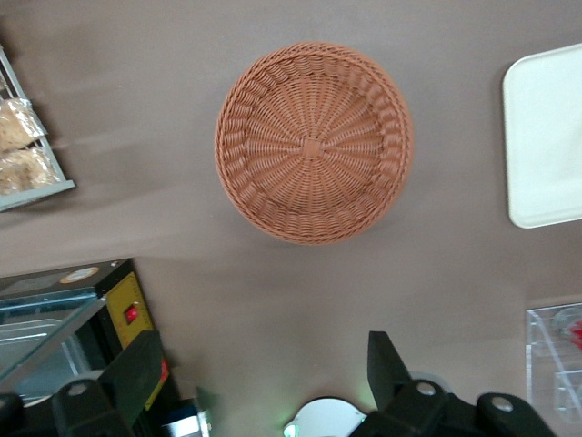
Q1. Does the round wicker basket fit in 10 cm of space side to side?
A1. nope

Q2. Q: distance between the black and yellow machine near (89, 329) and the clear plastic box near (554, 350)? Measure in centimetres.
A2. approx. 80.0 cm

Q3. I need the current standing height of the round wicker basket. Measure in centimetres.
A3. approx. 6.0 cm

